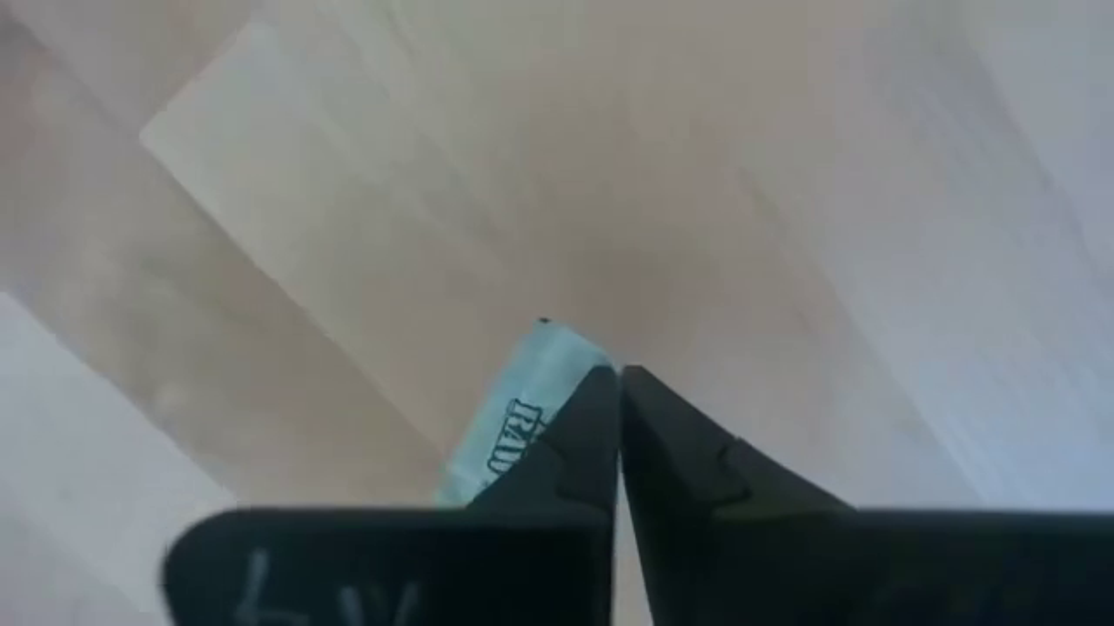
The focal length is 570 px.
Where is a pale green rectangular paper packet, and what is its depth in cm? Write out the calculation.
Pixel: (554, 357)
Edge pixels: (446, 473), (581, 337)
Apparent span = √((581 - 446)² + (473 - 337)²) = 192 px
Real span ≈ 4.7 cm
Depth = focal length × real span / apparent span = 570 × 4.7 / 192 = 14.0 cm
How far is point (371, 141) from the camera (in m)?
0.115
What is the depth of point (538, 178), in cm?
11.7
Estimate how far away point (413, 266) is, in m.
0.122
